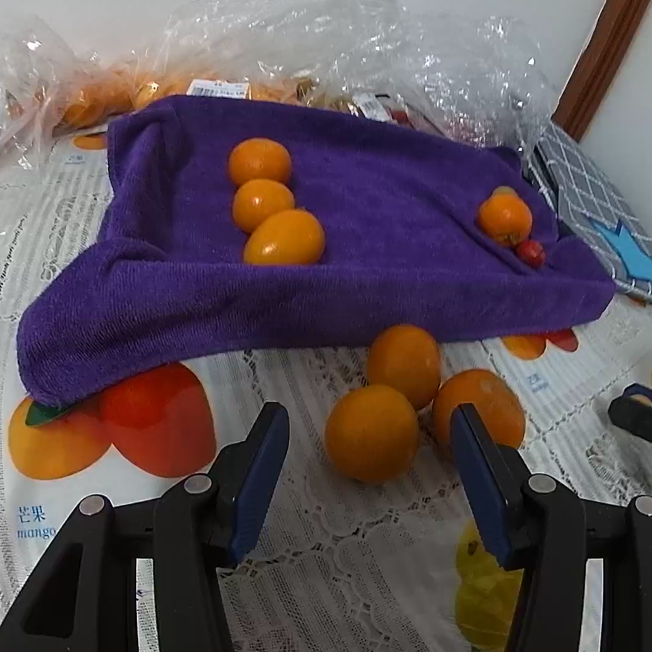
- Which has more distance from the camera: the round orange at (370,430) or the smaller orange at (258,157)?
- The smaller orange.
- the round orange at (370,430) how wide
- 3.2 cm.
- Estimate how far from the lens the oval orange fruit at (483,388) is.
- 14.1 cm.
